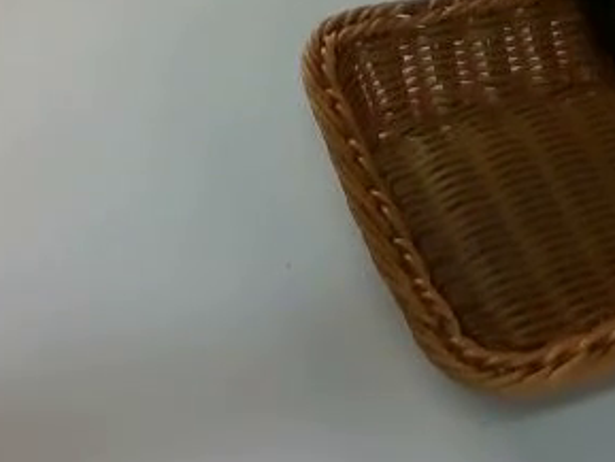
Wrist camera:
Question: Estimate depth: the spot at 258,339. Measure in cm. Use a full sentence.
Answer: The camera is separated from the spot at 258,339 by 54.3 centimeters.

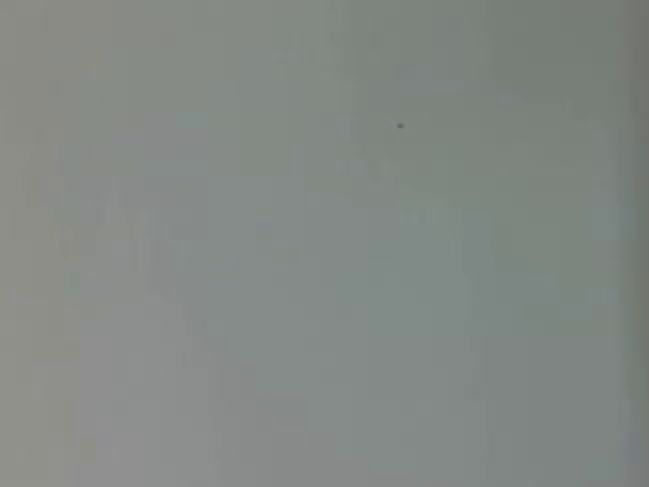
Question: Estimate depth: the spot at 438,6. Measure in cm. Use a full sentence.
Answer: The camera is separated from the spot at 438,6 by 30.6 centimeters.

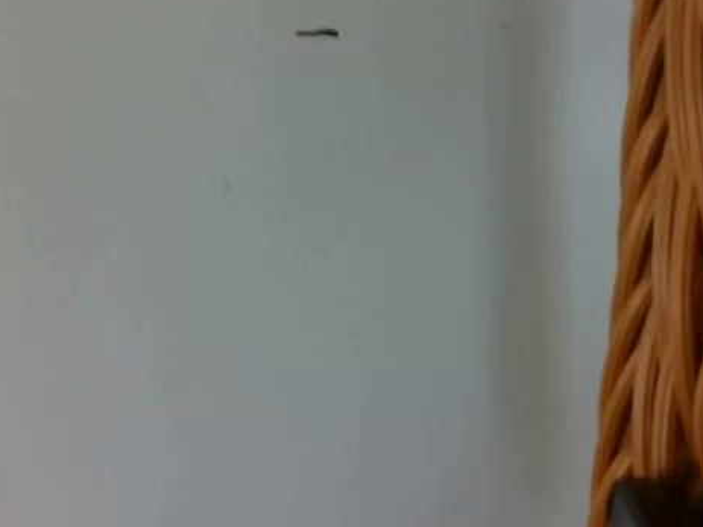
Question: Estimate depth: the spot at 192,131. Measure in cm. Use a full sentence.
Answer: The camera is separated from the spot at 192,131 by 29.4 centimeters.

